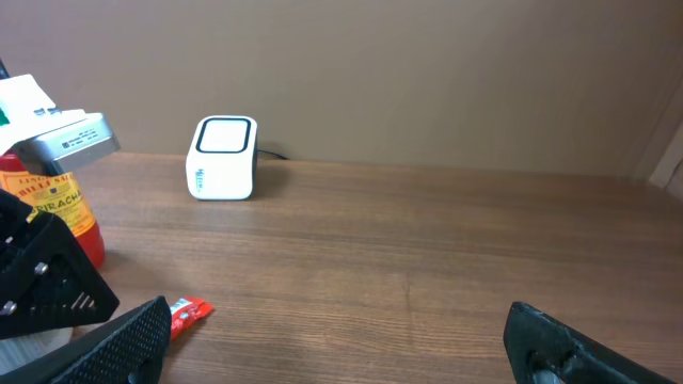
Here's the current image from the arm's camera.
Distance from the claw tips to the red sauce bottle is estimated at 32.9 centimetres.
